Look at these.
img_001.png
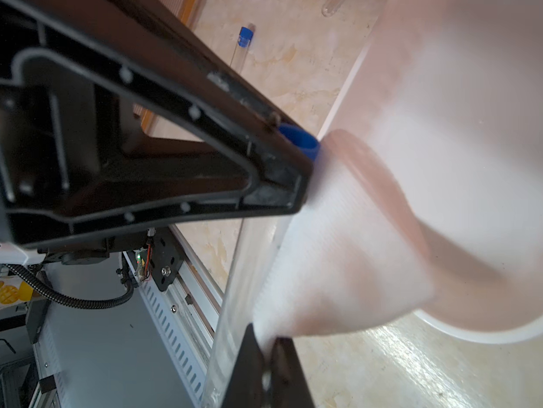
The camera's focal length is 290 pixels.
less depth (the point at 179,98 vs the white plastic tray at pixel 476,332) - The point at 179,98.
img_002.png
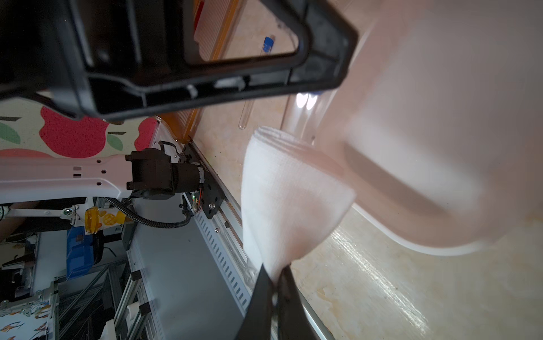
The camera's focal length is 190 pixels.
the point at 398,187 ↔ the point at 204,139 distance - 16.0 in.
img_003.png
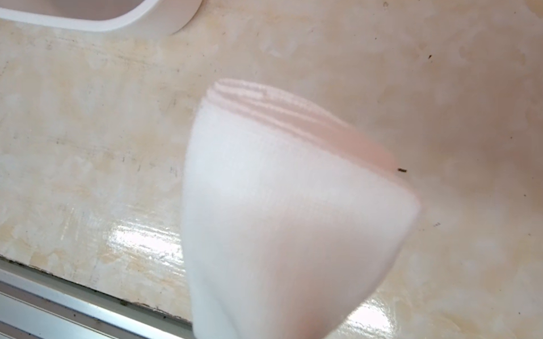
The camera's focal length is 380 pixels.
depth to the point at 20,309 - 11.9 in.
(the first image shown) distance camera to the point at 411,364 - 9.8 in.
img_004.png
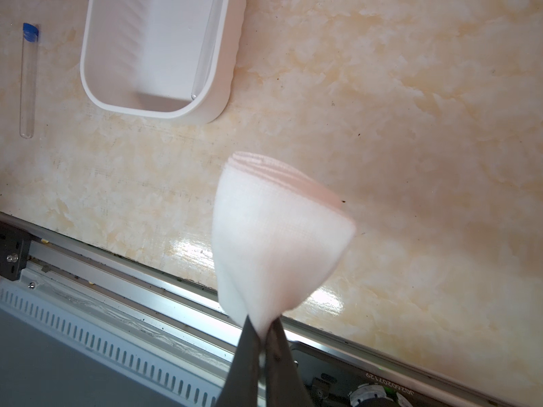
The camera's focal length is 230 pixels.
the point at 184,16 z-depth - 10.9 in.
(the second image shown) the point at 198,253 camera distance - 17.9 in.
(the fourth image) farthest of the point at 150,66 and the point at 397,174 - The point at 150,66.
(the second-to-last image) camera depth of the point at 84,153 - 11.1 in.
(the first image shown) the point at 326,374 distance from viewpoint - 11.5 in.
